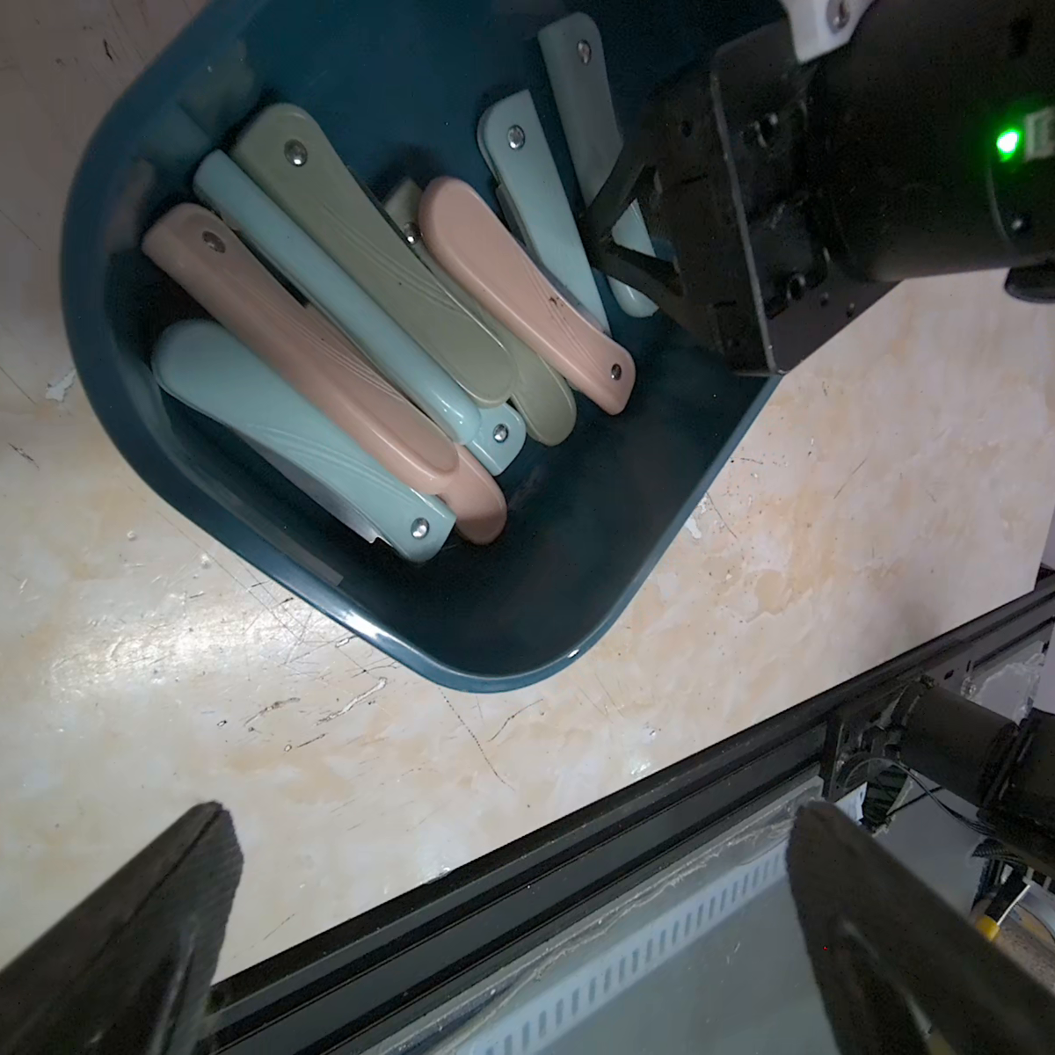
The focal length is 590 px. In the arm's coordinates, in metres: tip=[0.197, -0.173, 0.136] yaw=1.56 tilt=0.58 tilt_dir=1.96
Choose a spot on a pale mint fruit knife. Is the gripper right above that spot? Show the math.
Pale mint fruit knife: pixel (573, 99)
Going straight down, the gripper lands at: (310, 591)
Offset right in the picture ~ 0.090 m
Offset up in the picture ~ 0.146 m
Picture right, in the arm's axes = (cos(yaw), sin(yaw)) = (cos(1.56), sin(1.56)) = (0.011, 1.000)
Picture up, in the arm's axes = (-sin(yaw), cos(yaw)) = (-1.000, 0.011)
Move = offset right * picture right + offset up * picture up = 0.090 * (0.011, 1.000) + 0.146 * (-1.000, 0.011) = (-0.145, 0.092) m
New position = tip + move = (0.197, -0.173) + (-0.145, 0.092) = (0.052, -0.081) m
Length of the move = sqrt((-0.145)**2 + 0.092**2) = 0.172 m
Lined up (within 0.02 m)? 0.172 >= 0.02, so no
